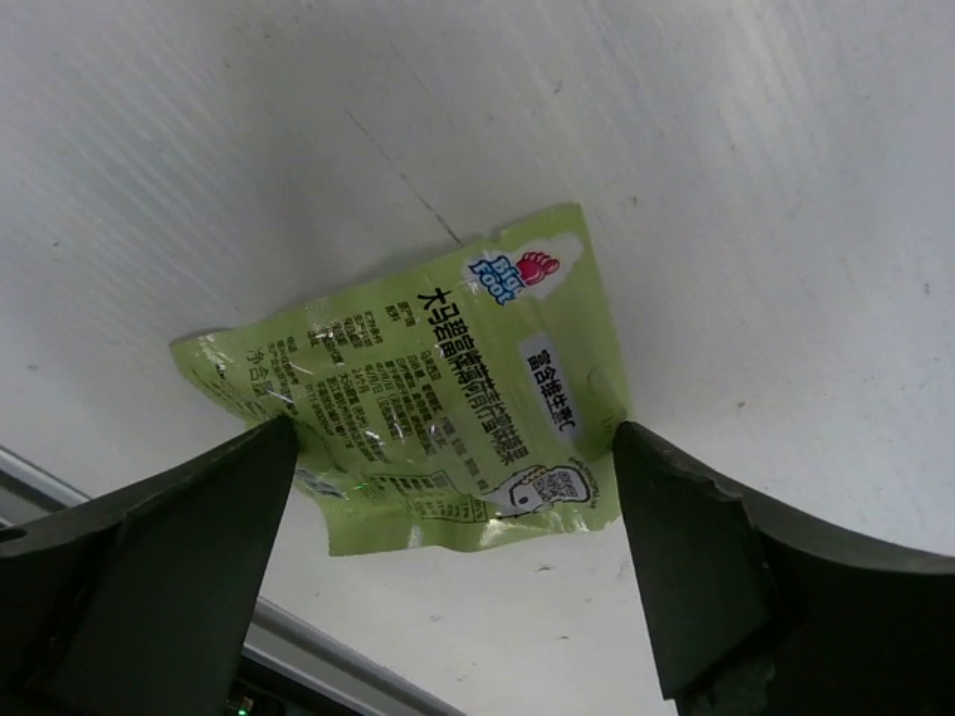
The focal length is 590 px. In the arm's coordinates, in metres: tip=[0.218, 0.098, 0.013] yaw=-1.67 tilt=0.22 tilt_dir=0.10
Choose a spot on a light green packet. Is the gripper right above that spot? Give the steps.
Light green packet: at (452, 391)
Going straight down, the gripper lands at: (453, 431)
Offset right in the picture ≈ 0.001 m
Offset up in the picture ≈ 0.019 m
Picture right, in the arm's axes = (cos(yaw), sin(yaw)) = (cos(-1.67), sin(-1.67)) = (-0.099, -0.995)
Picture up, in the arm's axes = (-sin(yaw), cos(yaw)) = (0.995, -0.099)
Move = offset right * picture right + offset up * picture up = 0.001 * (-0.099, -0.995) + 0.019 * (0.995, -0.099) = (0.019, -0.003) m
Target = tip + move = (0.218, 0.098) + (0.019, -0.003) = (0.237, 0.095) m
Length of the move = sqrt(0.019^2 + (-0.003)^2) = 0.019 m
Lined up (within 0.02 m)? 0.019 < 0.02, so yes
